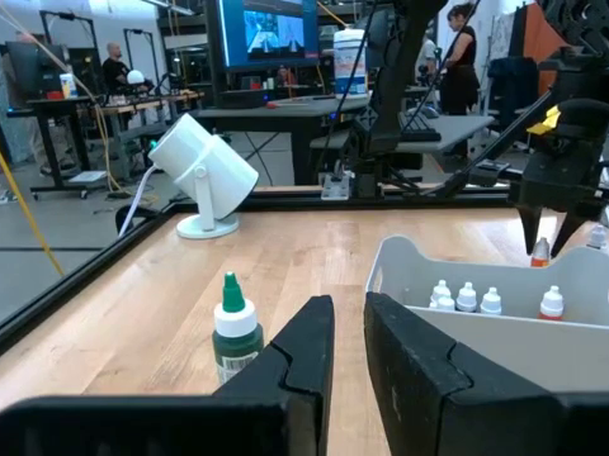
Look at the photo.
To get my fingers lined up with the white bin at <584, 354>, which way and how far do I move sideways, in mm? 173 mm right
Estimate the sideways and vertical offset of the green-capped bottle at <240, 331> from the gripper's line of sight. Use mm. 54 mm left / 96 mm down
How far forward along the approach axis does the white bin at <584, 354> sit relative to the gripper's fingertips, in mm? 130 mm
How far is the green-capped bottle at <240, 331> from me, looking through this camera, in mm? 267 mm
In the end effector frame, what up/down move lines me up with the white bin at <584, 354>, in mm? 112 mm down
